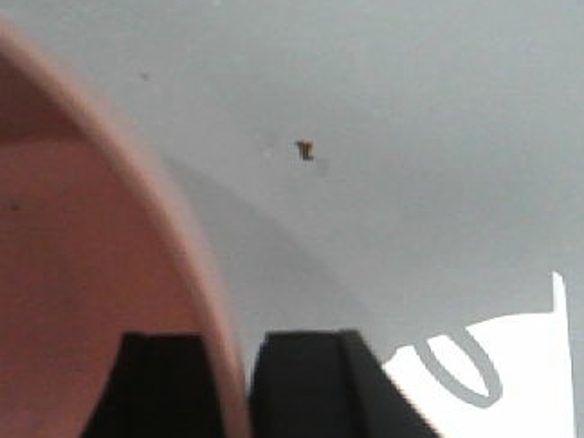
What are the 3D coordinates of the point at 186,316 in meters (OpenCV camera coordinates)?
(-0.019, 0.017, 0.156)

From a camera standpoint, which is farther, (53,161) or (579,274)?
(579,274)

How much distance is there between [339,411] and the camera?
96 millimetres

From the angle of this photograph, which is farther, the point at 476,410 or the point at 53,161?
the point at 476,410

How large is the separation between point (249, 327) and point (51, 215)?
4.6 centimetres

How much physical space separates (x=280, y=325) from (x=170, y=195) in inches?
1.39

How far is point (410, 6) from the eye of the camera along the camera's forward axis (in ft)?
0.554

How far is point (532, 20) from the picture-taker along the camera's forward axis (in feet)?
0.558

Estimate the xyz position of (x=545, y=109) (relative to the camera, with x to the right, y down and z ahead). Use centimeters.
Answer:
(4.8, -2.1, 17.2)

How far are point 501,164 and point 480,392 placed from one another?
0.147 ft

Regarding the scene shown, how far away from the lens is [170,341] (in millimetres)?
104

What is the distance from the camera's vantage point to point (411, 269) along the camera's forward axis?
17.5 cm

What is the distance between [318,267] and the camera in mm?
174

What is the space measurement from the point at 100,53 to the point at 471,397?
99 mm

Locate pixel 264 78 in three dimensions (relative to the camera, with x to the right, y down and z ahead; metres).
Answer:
(-0.005, -0.027, 0.168)

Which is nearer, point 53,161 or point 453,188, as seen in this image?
point 53,161

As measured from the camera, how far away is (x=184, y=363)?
0.100 m

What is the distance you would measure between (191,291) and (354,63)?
0.053m

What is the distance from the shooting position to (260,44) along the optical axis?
0.549 ft

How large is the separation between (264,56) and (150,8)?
0.077 ft

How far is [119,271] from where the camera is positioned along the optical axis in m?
0.155
